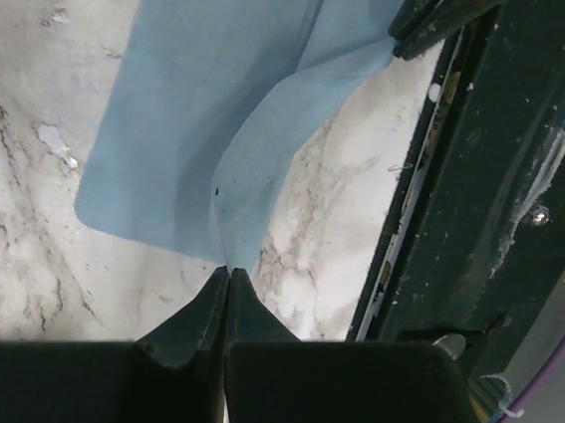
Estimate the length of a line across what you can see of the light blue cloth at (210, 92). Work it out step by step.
Physical size ~ 7.3 cm
Edge pixels: (121, 63), (317, 128)
Size in pixels = sqrt((317 - 121)**2 + (128 - 63)**2) = 206 px
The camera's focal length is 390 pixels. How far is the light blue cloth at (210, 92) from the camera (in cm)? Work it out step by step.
Distance = focal length * physical size / size in pixels = 390 * 7.3 / 206 = 13.8 cm
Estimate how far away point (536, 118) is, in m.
0.195
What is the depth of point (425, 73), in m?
0.168
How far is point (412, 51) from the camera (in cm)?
11.4
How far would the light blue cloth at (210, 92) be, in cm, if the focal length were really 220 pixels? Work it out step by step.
Distance = focal length * physical size / size in pixels = 220 * 7.3 / 206 = 7.8 cm
